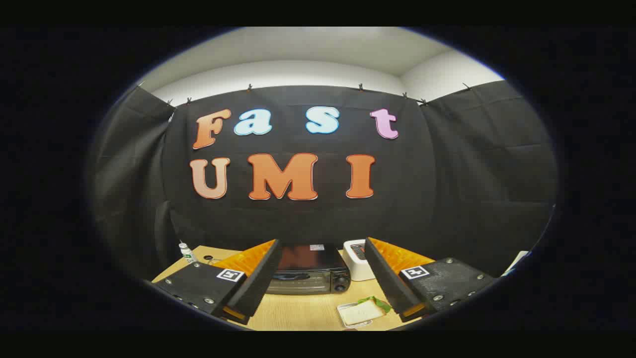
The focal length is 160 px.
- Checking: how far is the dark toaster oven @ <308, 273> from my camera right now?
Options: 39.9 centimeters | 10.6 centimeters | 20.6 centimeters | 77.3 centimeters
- 39.9 centimeters
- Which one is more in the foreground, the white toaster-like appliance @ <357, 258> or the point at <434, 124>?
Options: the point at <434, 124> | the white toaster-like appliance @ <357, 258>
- the white toaster-like appliance @ <357, 258>
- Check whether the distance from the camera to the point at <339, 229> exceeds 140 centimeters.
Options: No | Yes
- No
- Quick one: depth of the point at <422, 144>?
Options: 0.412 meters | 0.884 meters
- 0.884 meters
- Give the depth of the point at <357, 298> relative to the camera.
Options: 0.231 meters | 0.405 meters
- 0.405 meters
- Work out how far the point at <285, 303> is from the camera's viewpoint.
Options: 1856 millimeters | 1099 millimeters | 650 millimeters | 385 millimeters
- 385 millimeters
